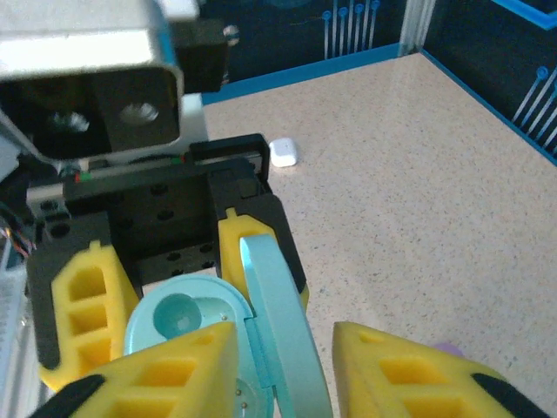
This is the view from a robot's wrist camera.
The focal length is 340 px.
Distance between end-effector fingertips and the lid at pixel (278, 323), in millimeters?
18 millimetres from the fingertips.
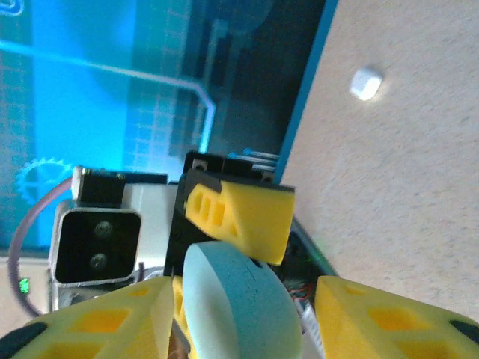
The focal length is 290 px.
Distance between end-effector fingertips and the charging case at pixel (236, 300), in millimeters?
10 millimetres from the fingertips.
